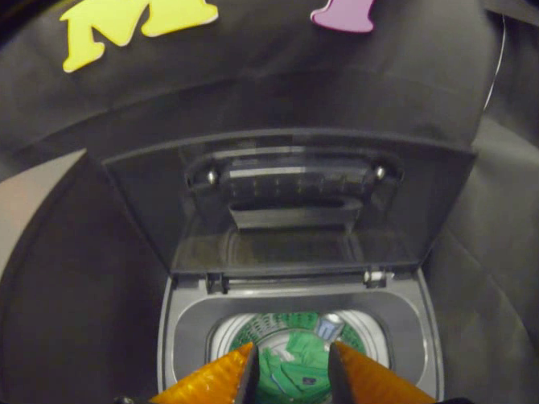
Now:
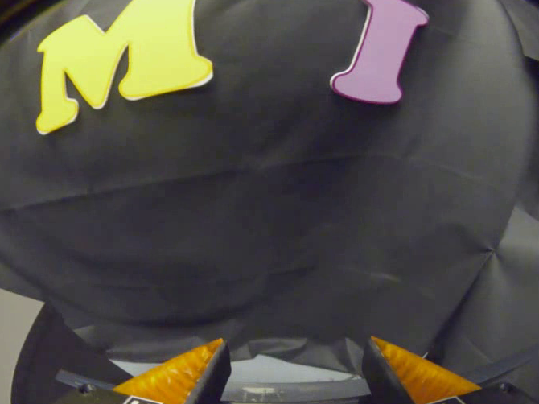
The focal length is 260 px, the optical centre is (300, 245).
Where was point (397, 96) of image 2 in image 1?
[369, 27]
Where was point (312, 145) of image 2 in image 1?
[299, 59]
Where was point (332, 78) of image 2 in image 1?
[312, 14]
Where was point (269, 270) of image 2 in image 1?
hidden
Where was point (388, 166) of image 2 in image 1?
[365, 76]
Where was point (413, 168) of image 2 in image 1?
[387, 79]
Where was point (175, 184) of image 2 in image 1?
[186, 95]
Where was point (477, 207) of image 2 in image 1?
[447, 112]
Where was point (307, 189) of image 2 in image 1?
[297, 94]
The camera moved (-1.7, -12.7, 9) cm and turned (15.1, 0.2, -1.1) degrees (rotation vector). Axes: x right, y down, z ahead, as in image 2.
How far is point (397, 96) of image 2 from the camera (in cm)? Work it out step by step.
In image 1: (369, 27)
Lens distortion: too large to triangulate
Depth ≈ 34.9 cm
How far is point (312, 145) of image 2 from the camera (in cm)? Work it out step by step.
In image 1: (299, 59)
Lens distortion: too large to triangulate
Depth ≈ 41.0 cm
